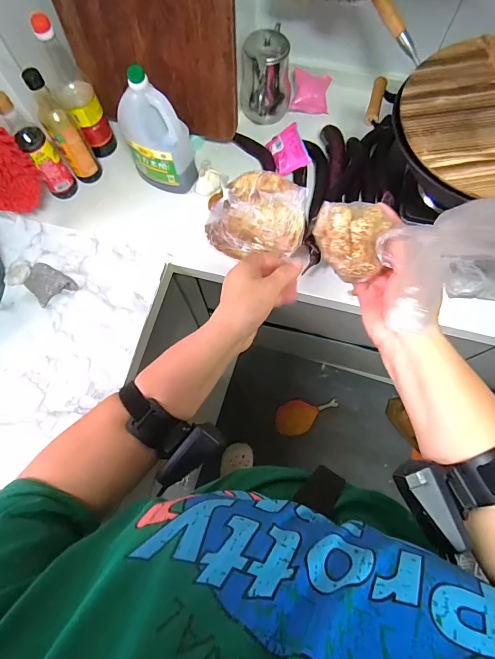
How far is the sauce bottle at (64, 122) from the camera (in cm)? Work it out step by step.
Edge pixels: (23, 70), (95, 181)
Actual size ~ 27.1 cm
Size in the image = sqrt((95 - 23)**2 + (181 - 70)**2) = 132 px
Focal length ~ 370 px
Distance = focal length * actual size / size in the image = 370 * 27.1 / 132 = 76.0 cm
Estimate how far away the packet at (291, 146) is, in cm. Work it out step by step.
Edge pixels: (287, 126), (304, 167)
Actual size ~ 10.1 cm
Size in the image = sqrt((304 - 287)**2 + (167 - 126)**2) = 44 px
Distance = focal length * actual size / size in the image = 370 * 10.1 / 44 = 84.9 cm
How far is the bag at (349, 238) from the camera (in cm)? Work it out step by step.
Edge pixels: (313, 227), (393, 227)
Actual size ~ 8.4 cm
Size in the image = 393 - 313 = 80 px
Distance = focal length * actual size / size in the image = 370 * 8.4 / 80 = 38.9 cm
